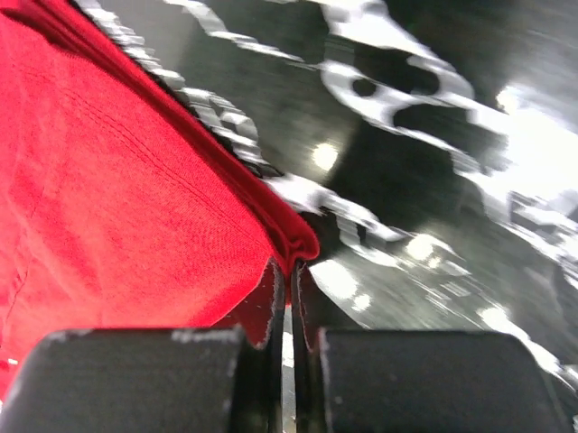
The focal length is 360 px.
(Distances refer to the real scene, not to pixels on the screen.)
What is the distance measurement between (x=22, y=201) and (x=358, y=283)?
17.9 centimetres

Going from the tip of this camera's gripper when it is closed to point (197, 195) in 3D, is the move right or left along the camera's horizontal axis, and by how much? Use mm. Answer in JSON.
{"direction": "left", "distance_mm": 37}

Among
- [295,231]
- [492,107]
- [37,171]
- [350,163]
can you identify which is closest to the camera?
[492,107]

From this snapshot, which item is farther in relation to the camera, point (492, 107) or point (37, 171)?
point (37, 171)

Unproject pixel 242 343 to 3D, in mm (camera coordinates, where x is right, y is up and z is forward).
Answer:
(-5, -13, 38)

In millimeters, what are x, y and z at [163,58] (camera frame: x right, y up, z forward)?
(-45, 57, 123)

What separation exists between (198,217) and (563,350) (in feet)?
0.491

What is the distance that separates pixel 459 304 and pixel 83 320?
0.223m

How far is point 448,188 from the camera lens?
0.113 metres

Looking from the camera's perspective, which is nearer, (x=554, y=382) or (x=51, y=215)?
(x=554, y=382)

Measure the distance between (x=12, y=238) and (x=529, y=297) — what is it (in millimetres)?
273

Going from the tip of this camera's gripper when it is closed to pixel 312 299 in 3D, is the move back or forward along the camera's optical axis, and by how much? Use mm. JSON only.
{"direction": "back", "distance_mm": 52}

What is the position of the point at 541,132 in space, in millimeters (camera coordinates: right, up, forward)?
(68, 24, 95)

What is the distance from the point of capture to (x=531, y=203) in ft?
0.347

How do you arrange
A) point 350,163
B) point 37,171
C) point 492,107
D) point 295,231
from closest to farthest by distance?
point 492,107, point 350,163, point 295,231, point 37,171

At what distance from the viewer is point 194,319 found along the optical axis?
0.184 m

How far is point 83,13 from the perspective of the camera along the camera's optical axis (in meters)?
0.125

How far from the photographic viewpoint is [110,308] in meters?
0.206

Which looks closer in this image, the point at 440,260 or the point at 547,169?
the point at 547,169

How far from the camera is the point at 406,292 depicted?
0.141 meters

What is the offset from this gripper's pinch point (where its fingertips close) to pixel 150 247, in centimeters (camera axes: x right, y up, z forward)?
(-6.6, 0.6, 1.9)

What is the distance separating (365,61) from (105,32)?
0.095 metres

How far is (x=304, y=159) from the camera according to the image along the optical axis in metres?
0.125

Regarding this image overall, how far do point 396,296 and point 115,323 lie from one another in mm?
168

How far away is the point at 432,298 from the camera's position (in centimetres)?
13.8

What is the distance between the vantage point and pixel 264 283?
0.366ft

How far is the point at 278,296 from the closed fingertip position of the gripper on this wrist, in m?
0.047
